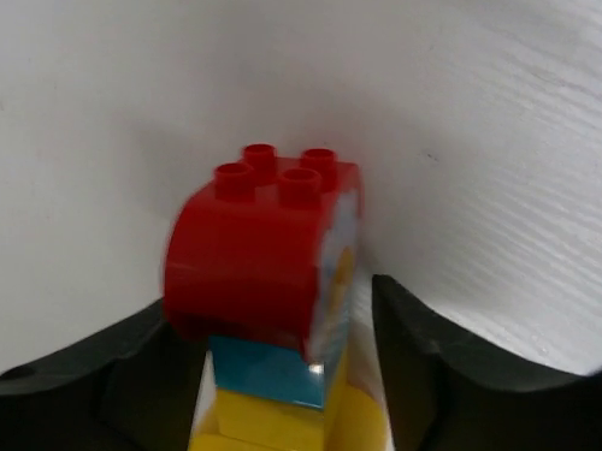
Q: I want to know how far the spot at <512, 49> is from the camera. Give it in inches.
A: The z-distance from the camera to the spot at <512, 49> is 4.7 inches.
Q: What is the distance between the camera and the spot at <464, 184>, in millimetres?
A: Relative to the camera, the spot at <464, 184> sits at a depth of 133 millimetres.
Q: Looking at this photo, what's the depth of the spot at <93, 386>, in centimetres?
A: The spot at <93, 386> sits 7.0 centimetres from the camera.
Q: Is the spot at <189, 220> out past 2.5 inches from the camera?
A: yes
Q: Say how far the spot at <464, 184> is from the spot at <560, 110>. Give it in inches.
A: The spot at <464, 184> and the spot at <560, 110> sit about 1.2 inches from each other.
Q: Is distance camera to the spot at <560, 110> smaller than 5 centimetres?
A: no
